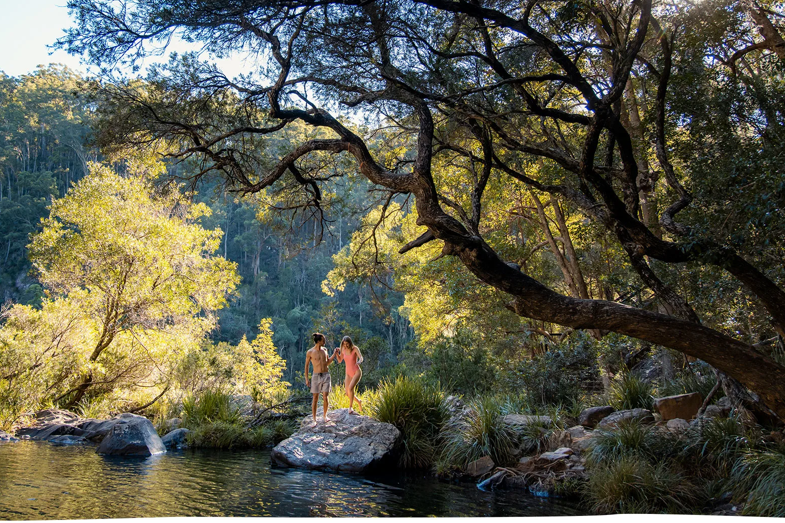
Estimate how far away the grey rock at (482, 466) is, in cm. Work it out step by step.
Edge pixels: (466, 473), (492, 460)
Physical size ≈ 33.7 cm
Size in the image = √((492 - 466)² + (473 - 460)²) = 29 px
Focal length ≈ 570 px
Depth = focal length × physical size / size in the image = 570 × 33.7 / 29 = 662.4 cm
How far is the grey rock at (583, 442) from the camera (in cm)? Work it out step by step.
Edge pixels: (570, 447), (596, 440)
Physical size ≈ 29.3 cm
Size in the image = √((596 - 570)² + (447 - 440)²) = 27 px
Depth = focal length × physical size / size in the image = 570 × 29.3 / 27 = 618.6 cm
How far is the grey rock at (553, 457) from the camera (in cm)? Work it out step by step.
Edge pixels: (538, 457), (568, 457)
Physical size ≈ 32.1 cm
Size in the image = 568 - 538 = 30 px
Depth = focal length × physical size / size in the image = 570 × 32.1 / 30 = 609.9 cm
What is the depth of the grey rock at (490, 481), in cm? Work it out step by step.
Edge pixels: (478, 489), (507, 471)
Physical size ≈ 36.6 cm
Size in the image = √((507 - 478)² + (489 - 471)²) = 34 px
Depth = focal length × physical size / size in the image = 570 × 36.6 / 34 = 613.6 cm
